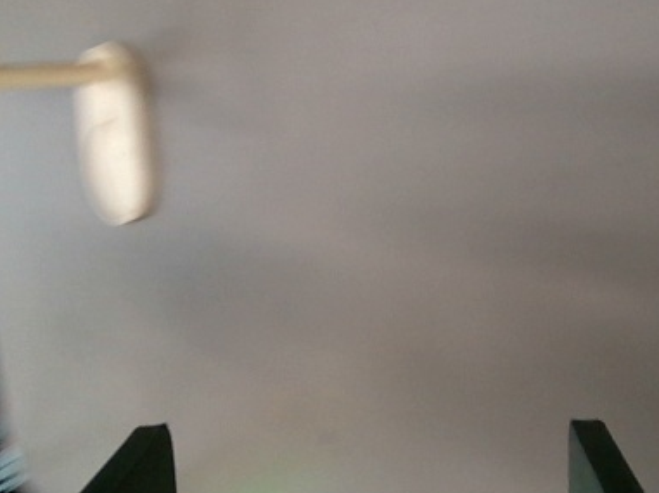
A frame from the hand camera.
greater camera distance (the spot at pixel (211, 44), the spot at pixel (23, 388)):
the spot at pixel (23, 388)
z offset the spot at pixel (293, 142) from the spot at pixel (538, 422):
4.8 inches
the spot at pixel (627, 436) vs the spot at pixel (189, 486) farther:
the spot at pixel (189, 486)
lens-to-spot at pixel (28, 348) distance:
50.1 inches
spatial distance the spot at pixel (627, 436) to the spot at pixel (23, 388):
47.4 inches
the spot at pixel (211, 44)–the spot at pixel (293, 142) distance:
5.6 inches
